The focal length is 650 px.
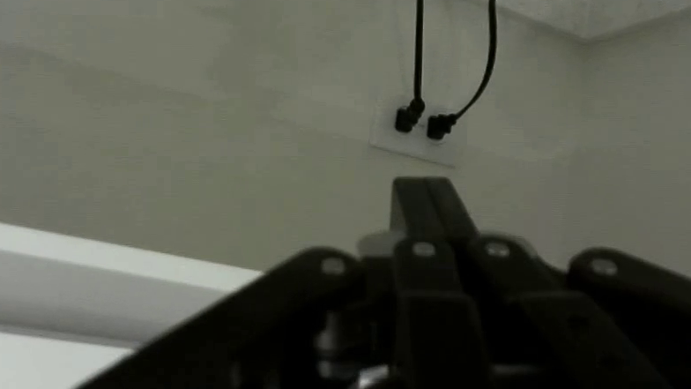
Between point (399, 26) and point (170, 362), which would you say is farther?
point (399, 26)

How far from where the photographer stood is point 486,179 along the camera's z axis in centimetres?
74.7

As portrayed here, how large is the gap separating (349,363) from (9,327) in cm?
20.5

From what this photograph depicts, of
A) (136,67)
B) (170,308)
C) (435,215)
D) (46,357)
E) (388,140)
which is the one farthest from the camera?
(388,140)

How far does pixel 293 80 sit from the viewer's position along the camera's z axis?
0.649 metres

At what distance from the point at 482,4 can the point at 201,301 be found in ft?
1.840

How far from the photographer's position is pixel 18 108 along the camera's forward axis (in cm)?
54.2

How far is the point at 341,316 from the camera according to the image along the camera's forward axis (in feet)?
0.394

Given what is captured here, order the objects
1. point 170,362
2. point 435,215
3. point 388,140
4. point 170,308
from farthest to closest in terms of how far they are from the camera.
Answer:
point 388,140 > point 170,308 > point 435,215 > point 170,362

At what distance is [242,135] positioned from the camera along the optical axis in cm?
62.7

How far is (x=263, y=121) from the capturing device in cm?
63.6

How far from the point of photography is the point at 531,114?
2.527ft

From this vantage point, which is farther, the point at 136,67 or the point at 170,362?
the point at 136,67

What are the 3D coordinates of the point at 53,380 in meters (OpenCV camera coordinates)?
(-0.120, 0.076, 0.264)

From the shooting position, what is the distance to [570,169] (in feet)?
2.594

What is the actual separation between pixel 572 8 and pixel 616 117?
14.8cm

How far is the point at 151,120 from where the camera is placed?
1.938 feet

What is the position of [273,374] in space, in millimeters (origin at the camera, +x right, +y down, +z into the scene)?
(-12, 29, 106)

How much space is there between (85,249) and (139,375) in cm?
21.3

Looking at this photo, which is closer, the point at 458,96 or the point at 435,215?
the point at 435,215

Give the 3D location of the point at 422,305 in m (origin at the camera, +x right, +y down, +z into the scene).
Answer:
(0.012, 0.017, 0.103)

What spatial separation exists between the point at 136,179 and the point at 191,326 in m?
0.511

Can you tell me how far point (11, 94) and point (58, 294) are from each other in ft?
1.085
